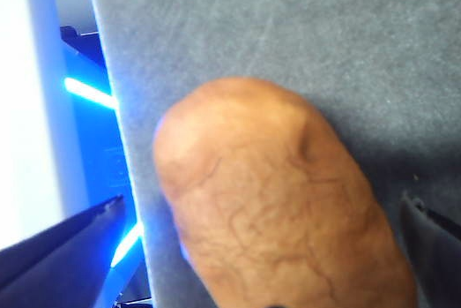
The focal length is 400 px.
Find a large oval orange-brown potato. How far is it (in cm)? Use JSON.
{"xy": [283, 225], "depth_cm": 9.7}
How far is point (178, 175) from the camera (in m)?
0.105
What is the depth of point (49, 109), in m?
0.153
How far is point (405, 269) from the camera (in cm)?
10.7
